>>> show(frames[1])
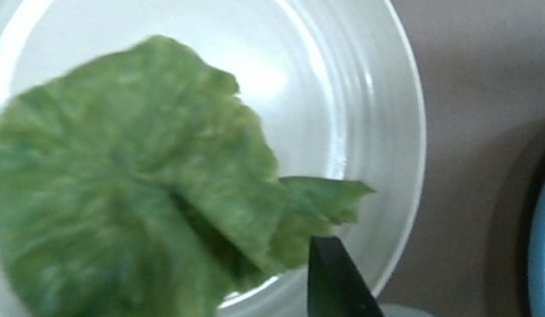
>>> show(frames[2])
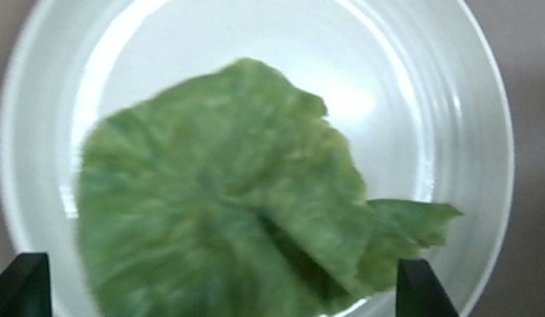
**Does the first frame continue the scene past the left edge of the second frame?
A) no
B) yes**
A

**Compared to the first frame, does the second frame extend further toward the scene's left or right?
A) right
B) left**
B

